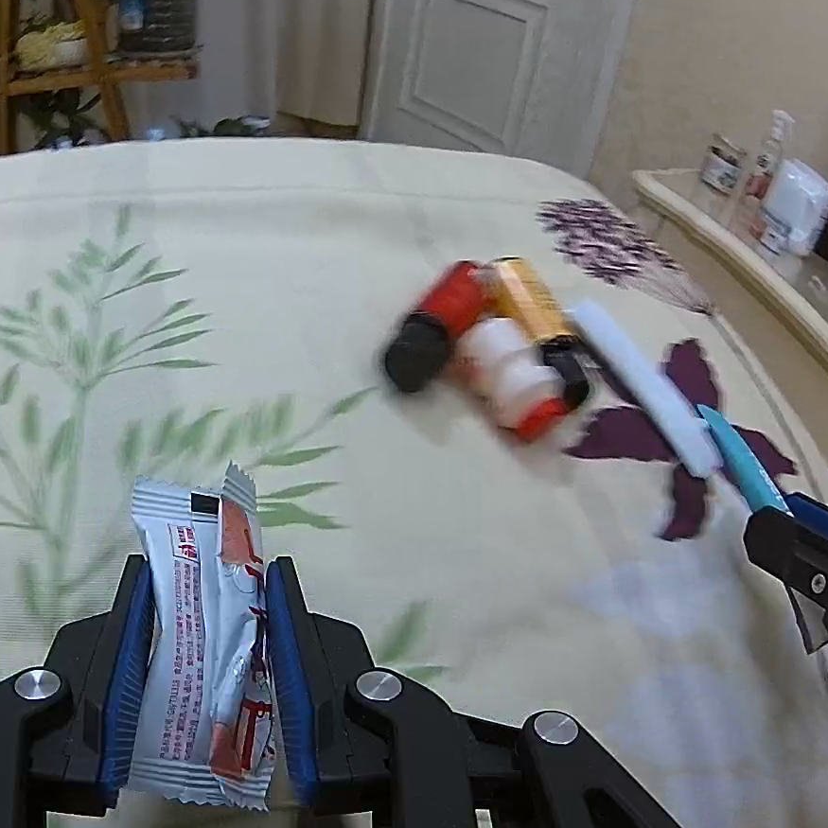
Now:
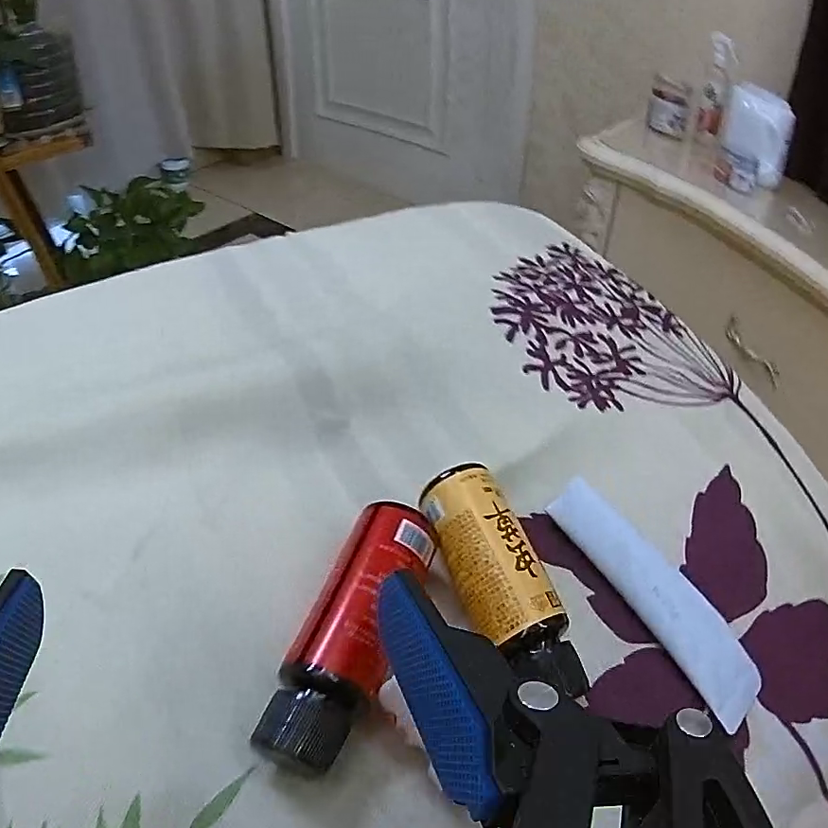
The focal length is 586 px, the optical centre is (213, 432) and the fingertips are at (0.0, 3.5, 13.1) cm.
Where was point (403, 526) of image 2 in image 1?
[471, 271]
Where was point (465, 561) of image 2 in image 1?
[511, 301]
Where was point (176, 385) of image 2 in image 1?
[322, 193]
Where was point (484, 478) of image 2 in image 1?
[525, 266]
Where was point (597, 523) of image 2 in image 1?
[602, 325]
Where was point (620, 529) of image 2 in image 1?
[618, 332]
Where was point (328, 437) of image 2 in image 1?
[422, 244]
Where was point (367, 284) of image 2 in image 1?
[454, 181]
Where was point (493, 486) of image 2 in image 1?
[531, 270]
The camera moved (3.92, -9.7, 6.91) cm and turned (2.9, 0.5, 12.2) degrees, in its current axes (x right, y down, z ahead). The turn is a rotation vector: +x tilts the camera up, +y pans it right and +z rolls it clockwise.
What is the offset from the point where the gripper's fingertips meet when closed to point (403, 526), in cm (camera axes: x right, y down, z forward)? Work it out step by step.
Match in image 1: (471, 271)
Lens distortion: too large to triangulate
Estimated depth ≈ 14.1 cm
Right of the camera ≈ 4.8 cm
Down from the camera ≈ 2.4 cm
From the fingertips = (right, down, depth) - fingertips = (4.8, 2.4, 14.1) - (0.0, 3.5, 13.1) = (4.8, -1.1, 1.0) cm
Between the fingers? maybe
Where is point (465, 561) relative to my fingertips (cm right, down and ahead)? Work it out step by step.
Match in image 1: (511, 301)
Lens distortion: too large to triangulate
Estimated depth ≈ 13.7 cm
Right of the camera ≈ 6.4 cm
Down from the camera ≈ 3.3 cm
From the fingertips = (right, down, depth) - fingertips = (6.4, 3.3, 13.7) - (0.0, 3.5, 13.1) = (6.4, -0.2, 0.6) cm
Between the fingers? no
